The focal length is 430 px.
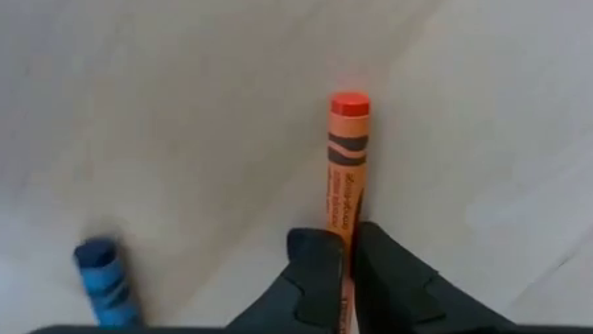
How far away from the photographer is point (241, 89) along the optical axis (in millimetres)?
85

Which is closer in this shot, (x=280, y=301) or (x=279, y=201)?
(x=280, y=301)

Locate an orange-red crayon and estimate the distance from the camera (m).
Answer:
[344, 155], 0.089 m

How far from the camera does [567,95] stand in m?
0.10

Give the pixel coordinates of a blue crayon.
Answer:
(104,284)

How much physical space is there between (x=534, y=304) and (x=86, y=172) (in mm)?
134

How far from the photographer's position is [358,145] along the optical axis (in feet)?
0.29

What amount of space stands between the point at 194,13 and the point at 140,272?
0.191 feet

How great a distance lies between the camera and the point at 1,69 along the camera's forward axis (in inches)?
2.96

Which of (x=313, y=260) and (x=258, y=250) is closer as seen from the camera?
(x=313, y=260)

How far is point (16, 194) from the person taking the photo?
0.278ft

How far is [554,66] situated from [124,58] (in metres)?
0.09

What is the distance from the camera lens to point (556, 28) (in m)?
0.10

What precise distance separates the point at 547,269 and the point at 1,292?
145 mm

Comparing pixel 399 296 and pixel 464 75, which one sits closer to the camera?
pixel 399 296

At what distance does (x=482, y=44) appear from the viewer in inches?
3.64

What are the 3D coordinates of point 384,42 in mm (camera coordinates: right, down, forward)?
(18, -26, 88)

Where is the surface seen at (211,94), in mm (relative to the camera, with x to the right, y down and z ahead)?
(-17, -14, 85)

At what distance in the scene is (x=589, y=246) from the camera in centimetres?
12.8
